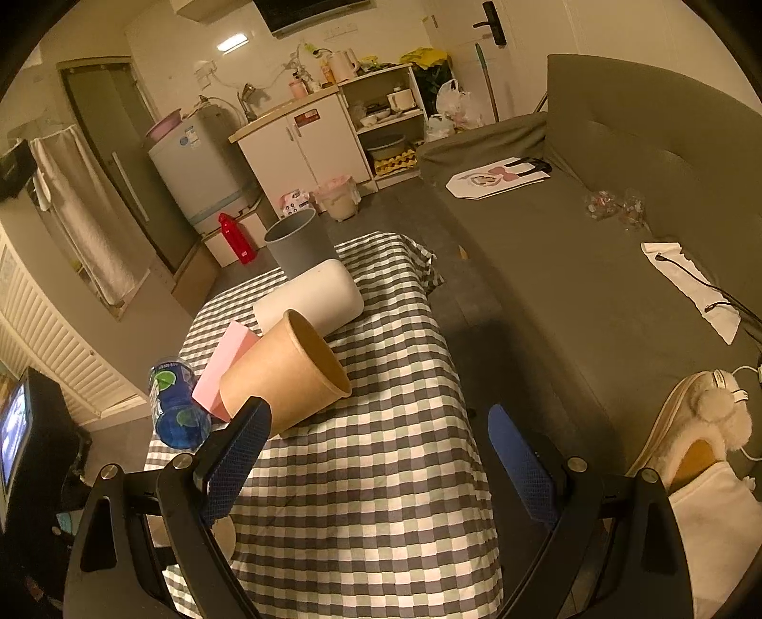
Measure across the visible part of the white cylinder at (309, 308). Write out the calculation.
True size ≈ 6.5 cm
Edges: (292, 279), (324, 335)
Size in pixels = √((324 - 292)² + (335 - 279)²) = 64 px
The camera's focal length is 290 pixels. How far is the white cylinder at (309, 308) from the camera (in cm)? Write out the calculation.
Depth = focal length · true size / size in pixels = 290 · 6.5 / 64 = 29.5 cm
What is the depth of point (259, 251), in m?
1.847
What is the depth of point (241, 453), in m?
0.083
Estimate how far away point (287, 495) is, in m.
0.204
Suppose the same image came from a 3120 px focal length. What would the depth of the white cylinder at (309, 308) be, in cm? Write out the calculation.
Depth = focal length · true size / size in pixels = 3120 · 6.5 / 64 = 316.9 cm
